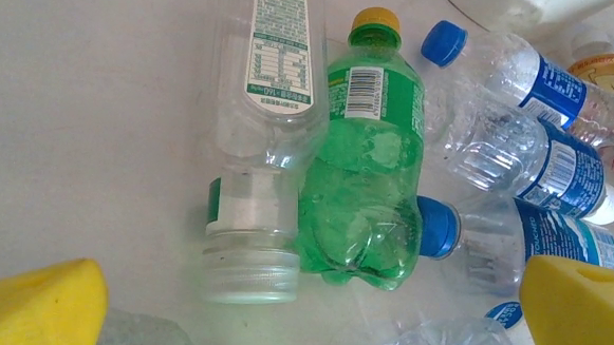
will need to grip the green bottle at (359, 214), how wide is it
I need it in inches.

Just about 2.0 in.

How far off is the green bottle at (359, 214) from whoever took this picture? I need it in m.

Depth: 0.180 m.

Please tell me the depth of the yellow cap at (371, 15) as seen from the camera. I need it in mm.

Approximately 253 mm.

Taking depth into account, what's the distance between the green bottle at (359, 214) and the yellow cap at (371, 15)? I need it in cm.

I'd say 12.9 cm.

